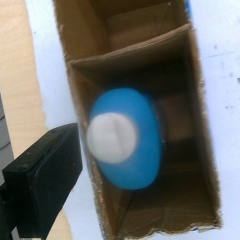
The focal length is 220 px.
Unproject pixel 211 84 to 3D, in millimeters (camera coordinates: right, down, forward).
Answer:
(133, -52, 303)

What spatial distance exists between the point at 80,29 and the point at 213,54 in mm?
195

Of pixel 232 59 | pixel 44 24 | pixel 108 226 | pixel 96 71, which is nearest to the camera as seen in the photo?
pixel 108 226

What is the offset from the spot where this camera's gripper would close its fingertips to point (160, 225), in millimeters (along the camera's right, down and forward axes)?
(10, 80, 65)

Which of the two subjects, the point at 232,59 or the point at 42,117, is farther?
the point at 42,117

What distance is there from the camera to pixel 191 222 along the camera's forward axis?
168mm

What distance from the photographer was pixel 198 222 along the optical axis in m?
0.165

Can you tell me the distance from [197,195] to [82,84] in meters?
0.157

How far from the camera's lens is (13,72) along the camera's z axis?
39.5 cm

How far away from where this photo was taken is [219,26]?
11.64 inches

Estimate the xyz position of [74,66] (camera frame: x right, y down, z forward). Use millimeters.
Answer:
(-34, -41, 172)

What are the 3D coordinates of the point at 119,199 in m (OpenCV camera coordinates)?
(0.000, 0.073, 0.200)

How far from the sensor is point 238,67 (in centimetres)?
28.9

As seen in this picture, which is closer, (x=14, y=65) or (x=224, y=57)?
(x=224, y=57)

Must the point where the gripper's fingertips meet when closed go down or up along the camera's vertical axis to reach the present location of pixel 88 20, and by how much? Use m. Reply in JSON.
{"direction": "up", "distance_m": 0.114}

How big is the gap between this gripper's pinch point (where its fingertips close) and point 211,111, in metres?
0.225

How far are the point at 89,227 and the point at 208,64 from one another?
328 mm

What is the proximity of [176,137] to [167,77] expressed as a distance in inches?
3.51

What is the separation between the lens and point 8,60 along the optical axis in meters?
0.395

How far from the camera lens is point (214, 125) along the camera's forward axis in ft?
1.000

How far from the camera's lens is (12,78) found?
39.7cm

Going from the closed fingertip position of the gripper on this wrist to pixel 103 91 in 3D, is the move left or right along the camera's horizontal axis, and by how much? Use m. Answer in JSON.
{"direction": "left", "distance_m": 0.040}

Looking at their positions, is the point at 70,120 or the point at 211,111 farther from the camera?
the point at 70,120

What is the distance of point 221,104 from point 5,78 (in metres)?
0.361

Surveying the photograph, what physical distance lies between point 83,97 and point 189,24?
0.097 m

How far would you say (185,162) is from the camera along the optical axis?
1.025ft

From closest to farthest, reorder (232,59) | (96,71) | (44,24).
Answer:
(96,71) → (232,59) → (44,24)
